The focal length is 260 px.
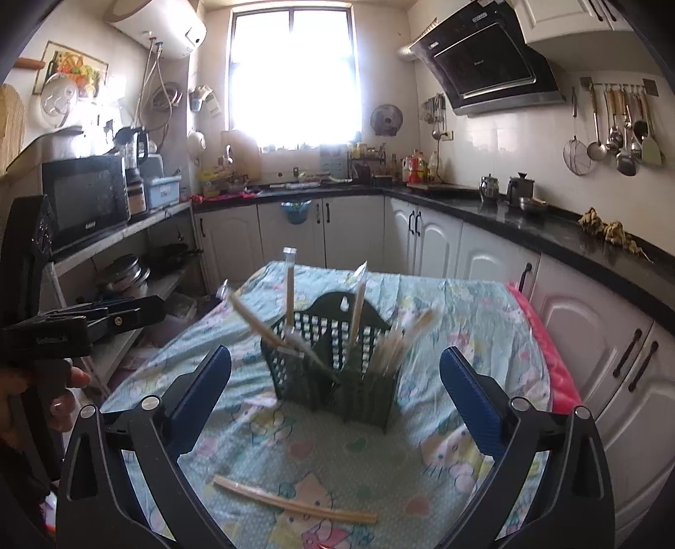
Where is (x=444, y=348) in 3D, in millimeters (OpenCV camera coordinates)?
(199, 130, 434)

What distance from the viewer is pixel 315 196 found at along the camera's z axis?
5.069 feet

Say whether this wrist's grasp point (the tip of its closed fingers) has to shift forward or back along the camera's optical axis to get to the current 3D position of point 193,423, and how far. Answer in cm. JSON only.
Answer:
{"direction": "back", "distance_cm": 6.1}

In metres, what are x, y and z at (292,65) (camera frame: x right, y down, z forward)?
(-0.373, -1.834, 1.661)

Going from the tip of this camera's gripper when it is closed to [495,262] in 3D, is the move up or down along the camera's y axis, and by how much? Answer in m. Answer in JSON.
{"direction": "up", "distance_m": 0.085}

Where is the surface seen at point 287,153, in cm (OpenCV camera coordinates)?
(-38.9, -100.6, 192.0)

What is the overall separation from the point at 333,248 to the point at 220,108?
1.498 meters

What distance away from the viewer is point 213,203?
4.717 feet

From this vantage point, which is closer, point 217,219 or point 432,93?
point 217,219

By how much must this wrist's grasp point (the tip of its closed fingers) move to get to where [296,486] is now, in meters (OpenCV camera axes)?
(-0.046, 0.203, 0.094)

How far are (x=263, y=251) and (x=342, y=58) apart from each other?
73.23 inches

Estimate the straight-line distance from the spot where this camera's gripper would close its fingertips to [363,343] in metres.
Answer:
0.217

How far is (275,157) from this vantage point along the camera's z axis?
191.9 centimetres

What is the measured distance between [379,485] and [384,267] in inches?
64.93

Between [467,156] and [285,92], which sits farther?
[285,92]

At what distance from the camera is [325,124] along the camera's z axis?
190.3cm

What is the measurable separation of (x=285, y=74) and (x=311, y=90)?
0.278 metres

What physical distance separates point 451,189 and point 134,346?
165.9 centimetres

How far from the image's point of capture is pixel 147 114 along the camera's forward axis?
1168 millimetres

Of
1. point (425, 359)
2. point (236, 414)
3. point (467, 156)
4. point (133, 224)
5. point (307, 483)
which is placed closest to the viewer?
point (307, 483)

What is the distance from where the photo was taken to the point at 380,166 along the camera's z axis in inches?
77.23

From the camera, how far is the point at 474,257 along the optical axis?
2.774 ft

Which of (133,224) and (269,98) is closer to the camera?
(133,224)

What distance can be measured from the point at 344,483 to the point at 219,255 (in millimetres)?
1598

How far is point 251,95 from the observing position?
1702 mm

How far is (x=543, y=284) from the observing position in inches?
20.98

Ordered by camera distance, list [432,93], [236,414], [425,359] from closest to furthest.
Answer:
[236,414]
[425,359]
[432,93]
